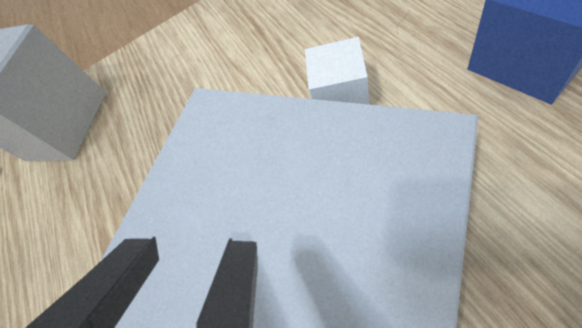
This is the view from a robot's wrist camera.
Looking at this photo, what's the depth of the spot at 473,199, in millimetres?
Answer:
128 mm
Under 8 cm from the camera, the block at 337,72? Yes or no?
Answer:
no
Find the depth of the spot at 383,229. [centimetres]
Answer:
10.8 cm
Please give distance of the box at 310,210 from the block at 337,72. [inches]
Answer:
2.5 in
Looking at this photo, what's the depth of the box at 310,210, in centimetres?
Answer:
11.8 cm
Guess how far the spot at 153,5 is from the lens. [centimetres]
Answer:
201.5 cm
